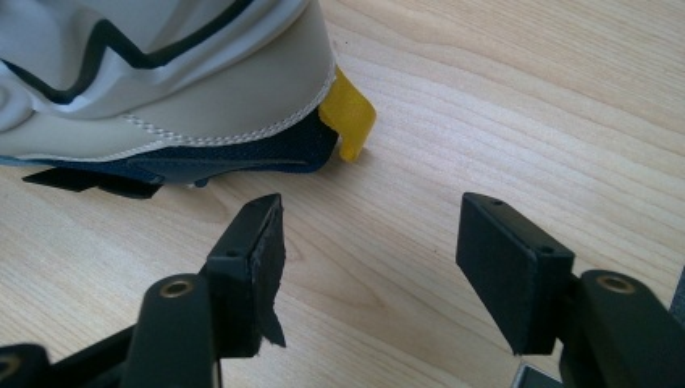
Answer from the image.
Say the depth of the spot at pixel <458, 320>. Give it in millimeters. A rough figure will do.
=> about 146 millimetres
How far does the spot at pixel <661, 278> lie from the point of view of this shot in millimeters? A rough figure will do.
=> about 145 millimetres
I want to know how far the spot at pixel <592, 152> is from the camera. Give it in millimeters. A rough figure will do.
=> about 160 millimetres
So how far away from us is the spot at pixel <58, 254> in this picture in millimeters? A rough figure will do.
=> about 163 millimetres
